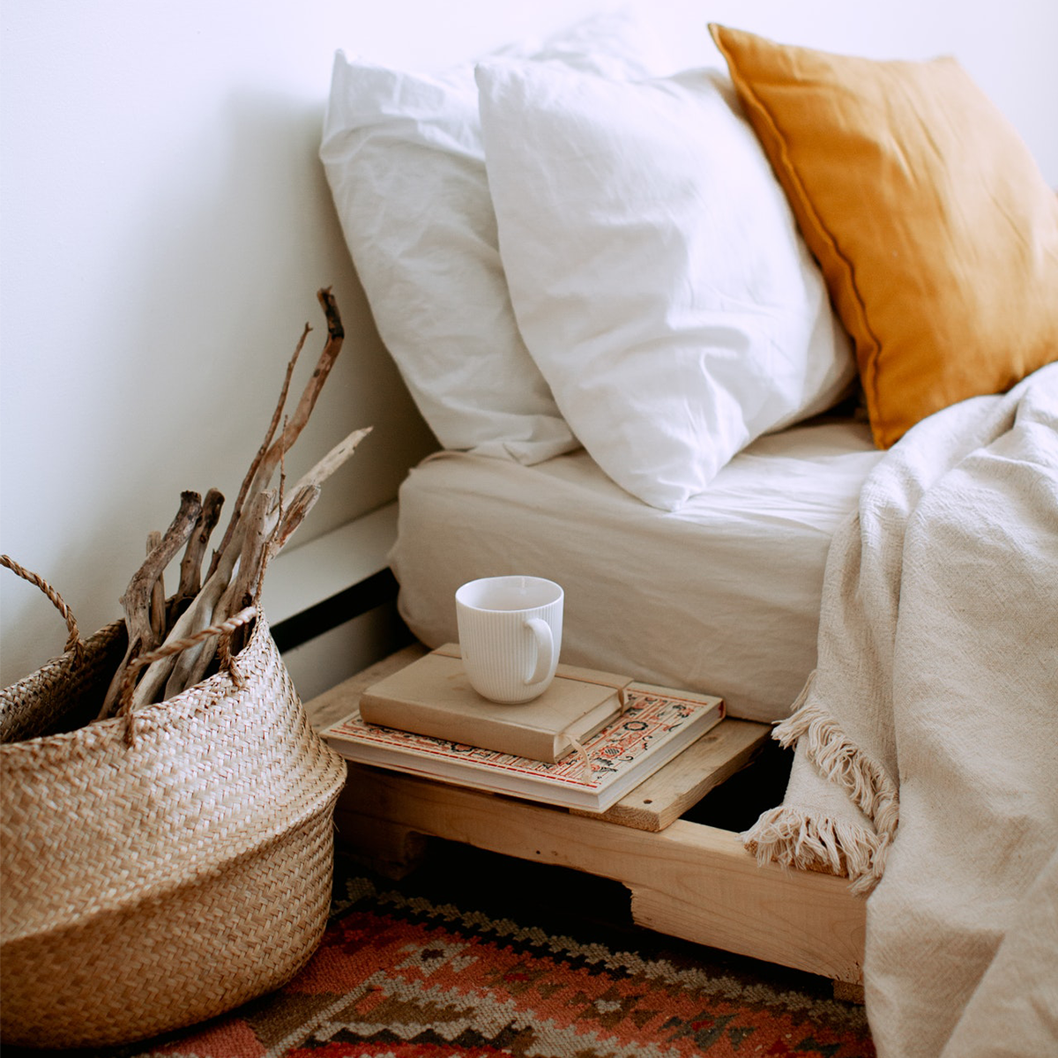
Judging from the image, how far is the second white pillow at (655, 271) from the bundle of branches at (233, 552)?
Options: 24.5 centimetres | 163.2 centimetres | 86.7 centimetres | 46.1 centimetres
46.1 centimetres
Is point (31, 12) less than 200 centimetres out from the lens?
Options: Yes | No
Yes
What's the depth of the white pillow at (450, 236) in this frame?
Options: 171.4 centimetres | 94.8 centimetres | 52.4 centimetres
171.4 centimetres
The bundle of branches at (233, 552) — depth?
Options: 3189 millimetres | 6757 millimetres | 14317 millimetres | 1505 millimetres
1505 millimetres
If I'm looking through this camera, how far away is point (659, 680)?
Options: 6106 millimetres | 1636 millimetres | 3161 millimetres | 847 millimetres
1636 millimetres
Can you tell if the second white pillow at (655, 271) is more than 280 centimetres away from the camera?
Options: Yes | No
No
